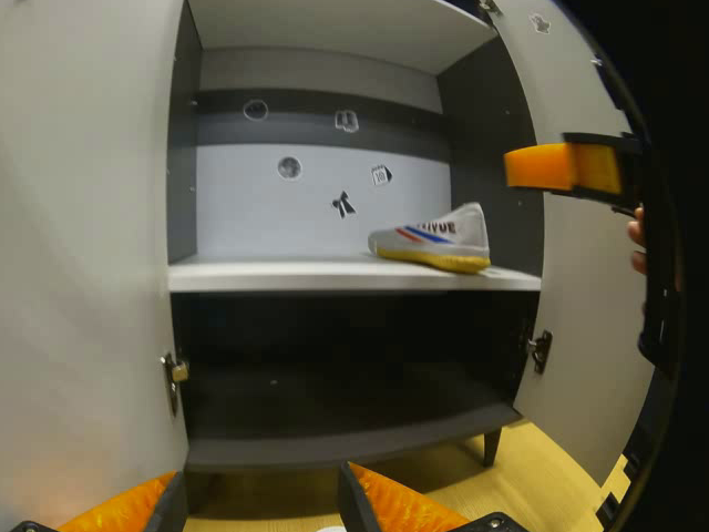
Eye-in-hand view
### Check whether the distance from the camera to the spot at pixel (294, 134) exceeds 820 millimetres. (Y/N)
N

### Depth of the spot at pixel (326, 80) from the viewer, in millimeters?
Approx. 537 millimetres

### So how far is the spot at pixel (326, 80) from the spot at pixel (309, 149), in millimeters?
Approx. 155 millimetres

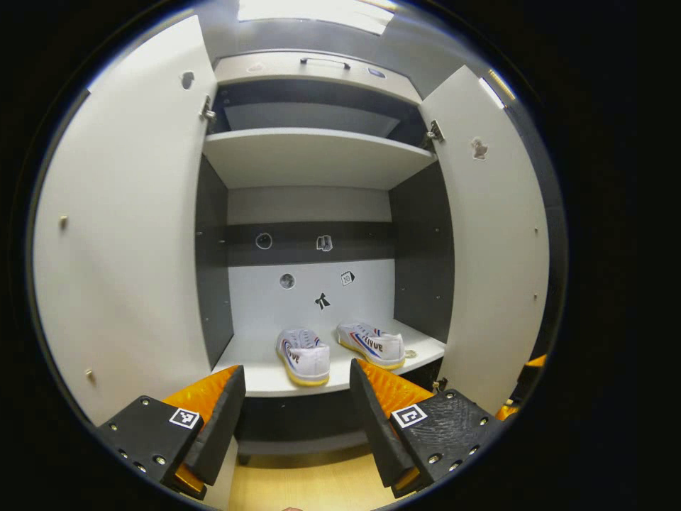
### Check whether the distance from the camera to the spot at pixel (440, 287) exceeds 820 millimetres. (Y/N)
N

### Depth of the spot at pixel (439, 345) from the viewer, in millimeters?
Approx. 476 millimetres

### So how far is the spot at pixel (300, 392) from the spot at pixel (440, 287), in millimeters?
Approx. 399 millimetres

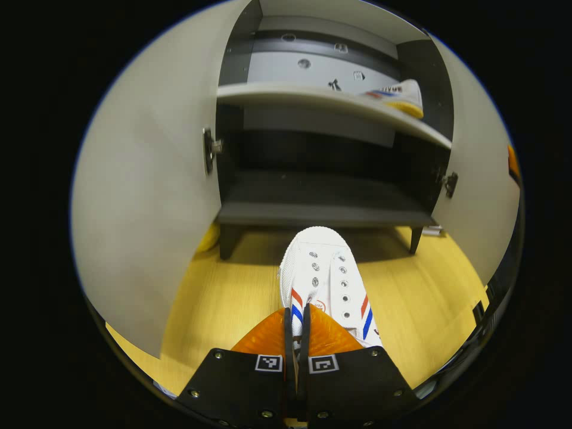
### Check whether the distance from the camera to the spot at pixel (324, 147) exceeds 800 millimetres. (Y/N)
N

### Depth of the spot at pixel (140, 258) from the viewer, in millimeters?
Approx. 99 millimetres

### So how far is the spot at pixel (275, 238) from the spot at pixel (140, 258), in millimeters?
Approx. 340 millimetres

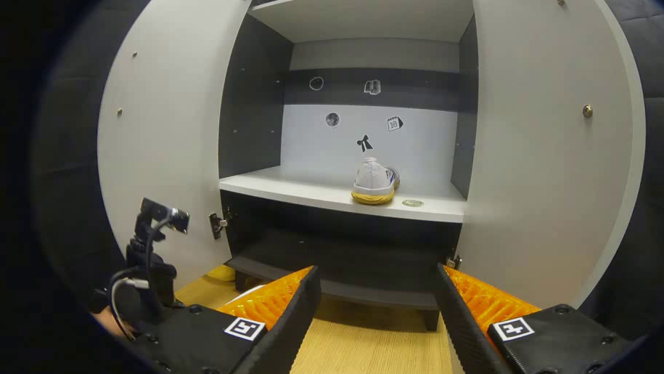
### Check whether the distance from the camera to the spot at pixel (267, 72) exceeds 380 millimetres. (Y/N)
Y

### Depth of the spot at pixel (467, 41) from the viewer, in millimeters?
Approx. 354 millimetres

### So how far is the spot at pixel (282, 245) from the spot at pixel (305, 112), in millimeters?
Approx. 415 millimetres

